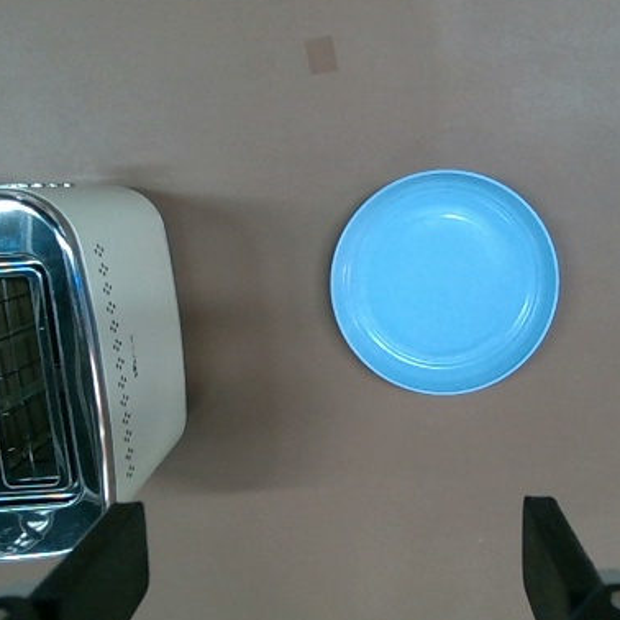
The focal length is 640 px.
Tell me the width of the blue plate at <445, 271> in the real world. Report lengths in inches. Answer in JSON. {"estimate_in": 7.8}
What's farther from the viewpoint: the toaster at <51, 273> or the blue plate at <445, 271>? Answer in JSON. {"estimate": "blue plate"}
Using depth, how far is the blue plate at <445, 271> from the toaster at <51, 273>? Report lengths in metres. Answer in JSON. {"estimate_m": 0.316}
